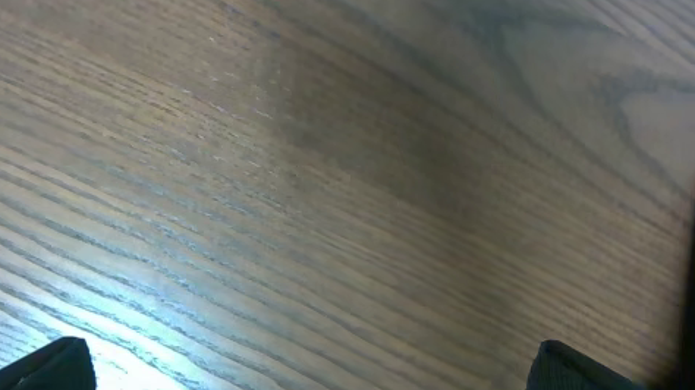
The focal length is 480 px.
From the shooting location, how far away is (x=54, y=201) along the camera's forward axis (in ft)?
0.751

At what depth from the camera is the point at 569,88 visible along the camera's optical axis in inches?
11.43

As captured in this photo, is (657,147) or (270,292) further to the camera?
(657,147)

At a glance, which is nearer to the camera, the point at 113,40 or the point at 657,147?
the point at 113,40

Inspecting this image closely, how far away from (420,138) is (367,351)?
0.396 feet

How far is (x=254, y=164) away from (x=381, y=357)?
12.6 centimetres

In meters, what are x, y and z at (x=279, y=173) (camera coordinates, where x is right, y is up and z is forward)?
(-0.037, 0.011, 0.253)

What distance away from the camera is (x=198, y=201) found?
0.801 ft

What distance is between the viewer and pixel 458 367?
0.273 meters

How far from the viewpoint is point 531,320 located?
0.282 metres

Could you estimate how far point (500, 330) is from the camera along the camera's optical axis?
278 mm

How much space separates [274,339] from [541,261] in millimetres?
159

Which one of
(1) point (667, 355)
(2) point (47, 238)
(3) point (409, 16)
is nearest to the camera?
(2) point (47, 238)

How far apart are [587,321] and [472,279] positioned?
0.076 meters

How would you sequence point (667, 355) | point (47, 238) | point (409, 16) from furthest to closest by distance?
1. point (667, 355)
2. point (409, 16)
3. point (47, 238)

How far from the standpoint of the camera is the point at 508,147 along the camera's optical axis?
11.08 inches

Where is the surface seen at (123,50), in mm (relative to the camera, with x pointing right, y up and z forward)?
(-116, 75, 237)

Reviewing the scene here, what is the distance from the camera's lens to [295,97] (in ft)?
0.840

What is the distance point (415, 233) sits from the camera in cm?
26.9

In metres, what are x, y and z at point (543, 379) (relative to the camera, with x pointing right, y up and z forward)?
(0.037, -0.035, 0.093)

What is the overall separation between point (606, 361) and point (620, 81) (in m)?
0.167

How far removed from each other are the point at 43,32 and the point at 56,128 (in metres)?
0.049

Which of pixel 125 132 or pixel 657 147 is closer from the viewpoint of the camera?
pixel 125 132
